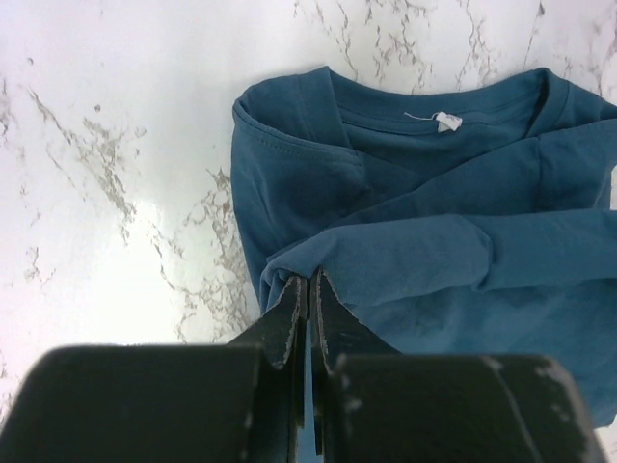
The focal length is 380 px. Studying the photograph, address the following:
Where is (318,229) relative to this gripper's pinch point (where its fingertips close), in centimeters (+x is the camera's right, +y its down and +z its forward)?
(0.4, -2.1, 7.6)

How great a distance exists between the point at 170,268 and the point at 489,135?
0.734 feet

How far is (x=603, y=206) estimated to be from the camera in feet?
0.850

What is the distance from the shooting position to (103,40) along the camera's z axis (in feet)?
0.679

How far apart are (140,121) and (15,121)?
6.4 cm

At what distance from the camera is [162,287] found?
23.4 centimetres

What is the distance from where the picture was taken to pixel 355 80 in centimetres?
23.9

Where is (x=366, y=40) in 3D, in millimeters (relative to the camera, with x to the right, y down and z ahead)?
(33, -121, 237)

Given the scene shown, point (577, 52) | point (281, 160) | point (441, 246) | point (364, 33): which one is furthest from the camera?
point (577, 52)

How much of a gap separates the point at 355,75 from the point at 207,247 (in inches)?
5.61

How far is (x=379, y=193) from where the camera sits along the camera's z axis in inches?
9.39

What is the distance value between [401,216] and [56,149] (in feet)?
0.669

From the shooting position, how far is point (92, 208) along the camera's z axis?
0.718ft

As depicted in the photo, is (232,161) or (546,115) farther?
(546,115)

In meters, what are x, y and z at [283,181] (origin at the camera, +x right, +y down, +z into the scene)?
(-0.017, -0.029, 0.216)

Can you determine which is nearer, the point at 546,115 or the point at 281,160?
the point at 281,160

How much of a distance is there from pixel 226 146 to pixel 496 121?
179 mm

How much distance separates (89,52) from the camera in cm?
20.6

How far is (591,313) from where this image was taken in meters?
0.237

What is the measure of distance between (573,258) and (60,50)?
0.983ft

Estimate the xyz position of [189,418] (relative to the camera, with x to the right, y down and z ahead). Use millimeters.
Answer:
(-10, 15, 30)

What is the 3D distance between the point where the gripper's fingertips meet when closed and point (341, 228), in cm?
3.8

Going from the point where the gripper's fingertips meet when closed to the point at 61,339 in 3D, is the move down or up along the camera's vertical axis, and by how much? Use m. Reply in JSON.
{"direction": "down", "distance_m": 0.046}

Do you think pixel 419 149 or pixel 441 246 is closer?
pixel 441 246

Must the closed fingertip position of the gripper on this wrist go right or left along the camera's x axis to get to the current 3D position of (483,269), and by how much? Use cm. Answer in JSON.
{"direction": "right", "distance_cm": 9.0}

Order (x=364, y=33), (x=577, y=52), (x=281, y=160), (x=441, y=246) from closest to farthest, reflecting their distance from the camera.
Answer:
(x=441, y=246)
(x=281, y=160)
(x=364, y=33)
(x=577, y=52)

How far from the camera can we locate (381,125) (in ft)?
0.778
